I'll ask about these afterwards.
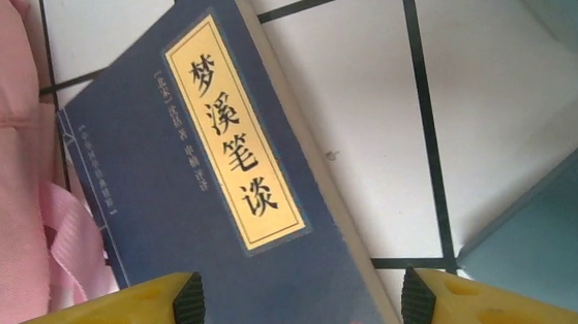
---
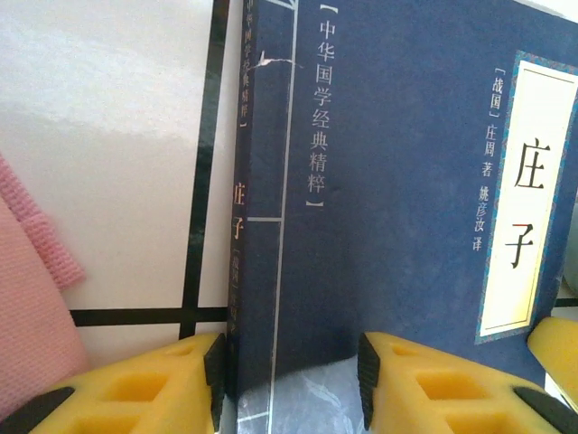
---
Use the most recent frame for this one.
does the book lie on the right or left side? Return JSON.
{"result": "right"}

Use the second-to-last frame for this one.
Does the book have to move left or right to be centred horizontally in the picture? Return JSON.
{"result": "right"}

